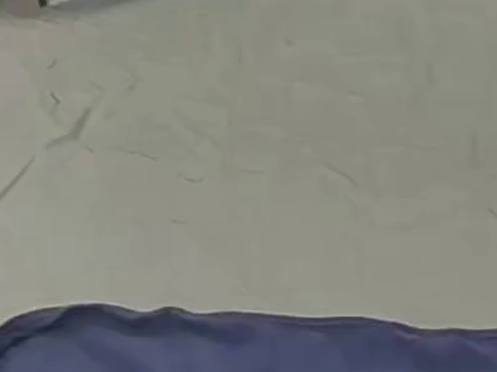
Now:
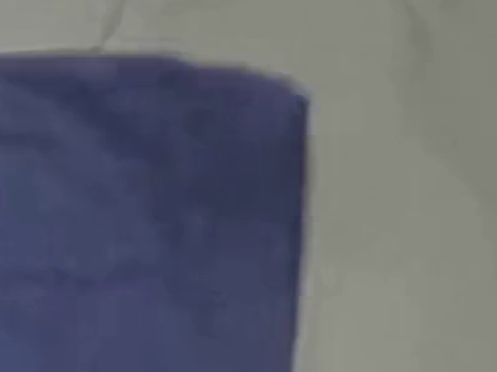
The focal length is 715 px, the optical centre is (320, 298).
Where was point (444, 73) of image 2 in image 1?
out of view
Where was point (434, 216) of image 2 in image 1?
out of view
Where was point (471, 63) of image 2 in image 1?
out of view
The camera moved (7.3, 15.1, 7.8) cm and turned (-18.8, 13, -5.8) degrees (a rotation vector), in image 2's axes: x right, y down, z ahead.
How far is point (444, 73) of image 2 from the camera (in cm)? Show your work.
Match in image 1: out of view, so can't triangulate
Depth by eye ~ 20.7 cm
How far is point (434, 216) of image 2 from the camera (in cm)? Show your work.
Match in image 1: out of view, so can't triangulate
Depth by eye ~ 18.1 cm
